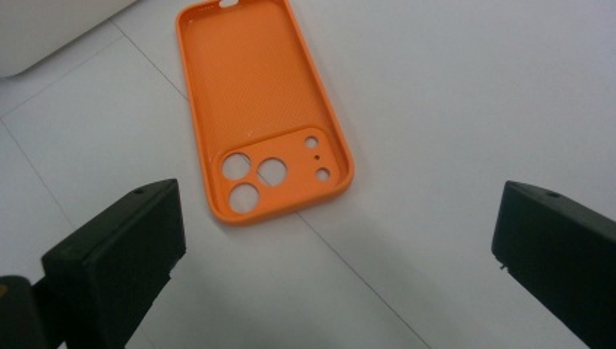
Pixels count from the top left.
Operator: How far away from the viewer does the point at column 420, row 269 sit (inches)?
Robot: 6.0 in.
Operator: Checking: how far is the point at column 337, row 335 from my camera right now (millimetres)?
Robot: Roughly 144 mm.
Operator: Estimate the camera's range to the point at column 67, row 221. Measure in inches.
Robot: I'd estimate 6.7 in.
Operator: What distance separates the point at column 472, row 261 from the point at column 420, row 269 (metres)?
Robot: Estimated: 0.026 m.
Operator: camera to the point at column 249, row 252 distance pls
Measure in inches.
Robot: It's roughly 6.2 in from the lens.
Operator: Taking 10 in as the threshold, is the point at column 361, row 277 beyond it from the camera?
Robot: no
